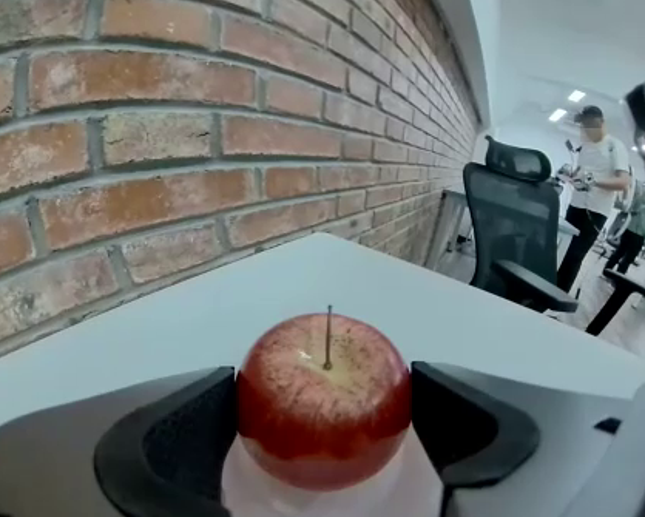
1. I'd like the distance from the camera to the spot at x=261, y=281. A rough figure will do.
266 mm
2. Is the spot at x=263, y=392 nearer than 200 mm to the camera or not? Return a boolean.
true
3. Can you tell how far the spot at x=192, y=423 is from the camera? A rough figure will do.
53 mm
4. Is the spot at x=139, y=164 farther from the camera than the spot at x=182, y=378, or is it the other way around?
the spot at x=139, y=164
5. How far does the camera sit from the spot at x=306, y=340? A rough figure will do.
82 mm
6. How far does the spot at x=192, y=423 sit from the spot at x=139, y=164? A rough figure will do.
226 mm
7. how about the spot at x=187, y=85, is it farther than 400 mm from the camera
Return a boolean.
false
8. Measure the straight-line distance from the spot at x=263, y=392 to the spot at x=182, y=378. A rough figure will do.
27 mm
